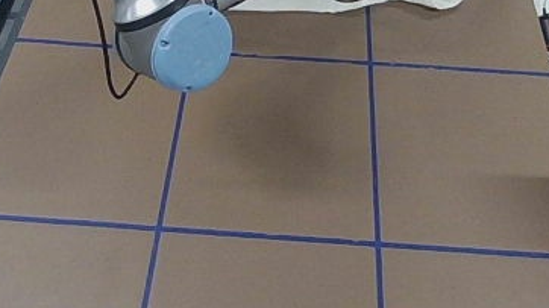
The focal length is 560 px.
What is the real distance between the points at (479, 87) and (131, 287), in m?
0.809
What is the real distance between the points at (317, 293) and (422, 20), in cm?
67.3
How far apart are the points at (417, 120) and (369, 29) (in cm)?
25.3
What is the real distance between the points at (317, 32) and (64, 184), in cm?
63.0
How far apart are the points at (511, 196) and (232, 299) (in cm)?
55.4
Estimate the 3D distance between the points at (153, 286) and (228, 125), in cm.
33.7
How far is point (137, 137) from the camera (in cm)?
113.3
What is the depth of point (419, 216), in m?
1.037
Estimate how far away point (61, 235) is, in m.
1.017
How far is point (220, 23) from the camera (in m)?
0.730
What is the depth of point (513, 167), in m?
1.096
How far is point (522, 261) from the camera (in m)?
0.990
